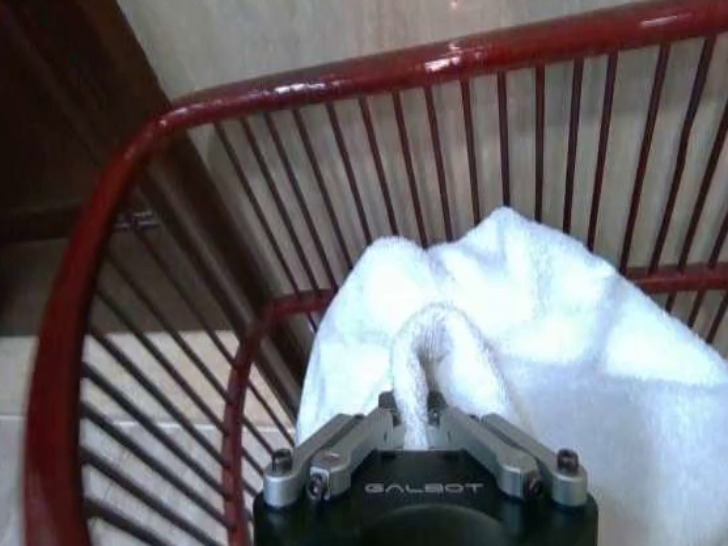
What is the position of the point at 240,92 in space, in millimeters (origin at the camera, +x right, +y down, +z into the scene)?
(-67, -74, 233)

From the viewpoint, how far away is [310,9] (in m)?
0.24

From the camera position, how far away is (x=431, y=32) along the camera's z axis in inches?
9.26

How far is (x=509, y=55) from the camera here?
0.20 metres

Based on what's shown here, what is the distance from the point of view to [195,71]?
28.1cm

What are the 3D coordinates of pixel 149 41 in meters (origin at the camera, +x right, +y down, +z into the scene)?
(-0.135, -0.110, 0.274)

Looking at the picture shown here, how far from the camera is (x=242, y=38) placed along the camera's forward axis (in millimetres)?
261

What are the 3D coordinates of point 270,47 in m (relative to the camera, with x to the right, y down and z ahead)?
(-0.057, -0.103, 0.261)

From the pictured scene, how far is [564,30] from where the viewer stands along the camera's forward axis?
0.19 m

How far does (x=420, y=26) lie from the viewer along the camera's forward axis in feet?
0.77

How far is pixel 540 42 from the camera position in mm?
193

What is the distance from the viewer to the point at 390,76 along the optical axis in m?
0.22

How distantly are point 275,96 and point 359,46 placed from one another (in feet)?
0.18
